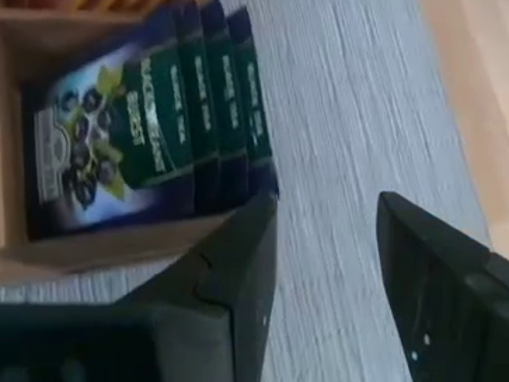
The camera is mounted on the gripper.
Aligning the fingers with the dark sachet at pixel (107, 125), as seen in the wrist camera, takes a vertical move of 0.5 inches up.
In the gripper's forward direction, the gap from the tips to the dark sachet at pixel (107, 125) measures 1.5 inches.
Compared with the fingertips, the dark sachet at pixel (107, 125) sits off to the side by 2.6 inches to the left.
